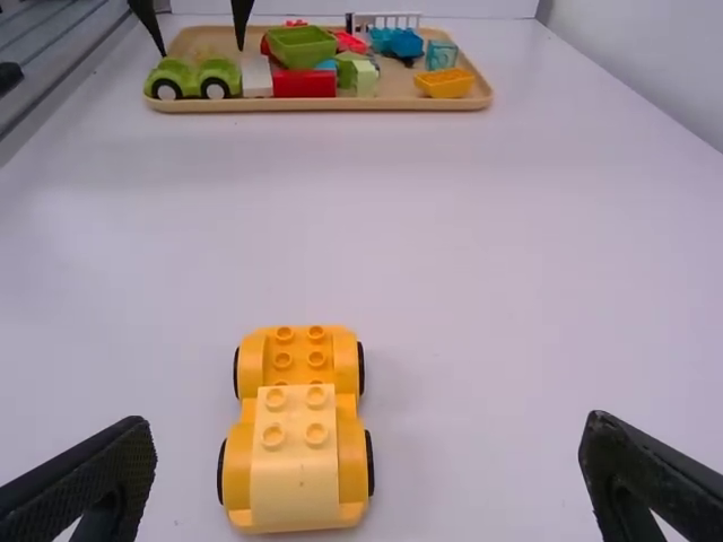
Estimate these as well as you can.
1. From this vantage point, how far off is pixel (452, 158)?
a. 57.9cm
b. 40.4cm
b
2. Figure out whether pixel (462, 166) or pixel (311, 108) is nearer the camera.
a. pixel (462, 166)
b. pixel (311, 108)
a
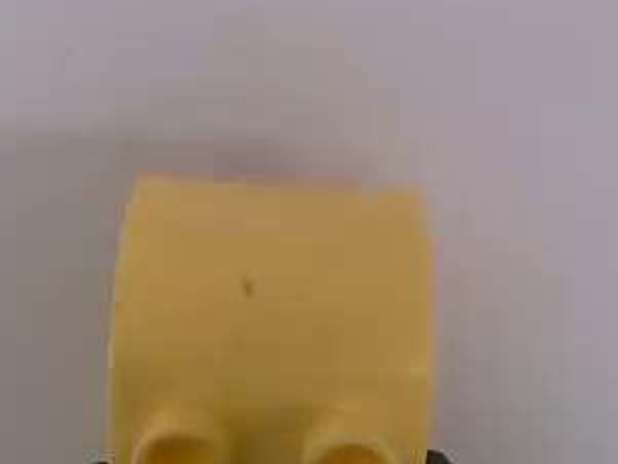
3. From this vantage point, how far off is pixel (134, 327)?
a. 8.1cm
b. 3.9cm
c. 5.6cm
a
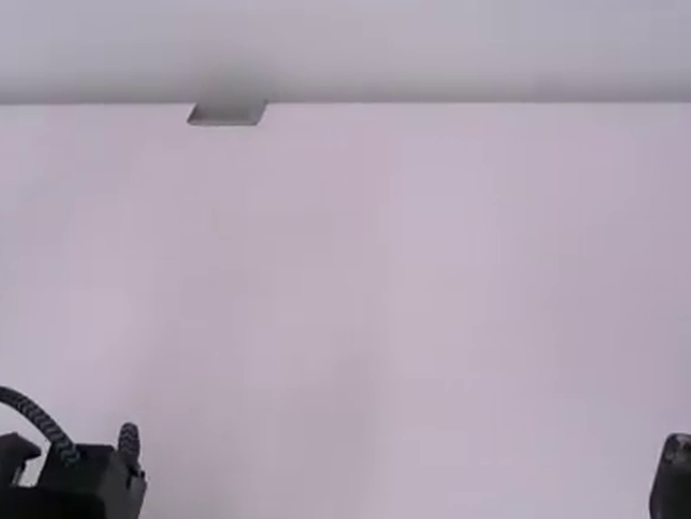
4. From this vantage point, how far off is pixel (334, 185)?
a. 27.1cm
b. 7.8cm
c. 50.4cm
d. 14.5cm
c
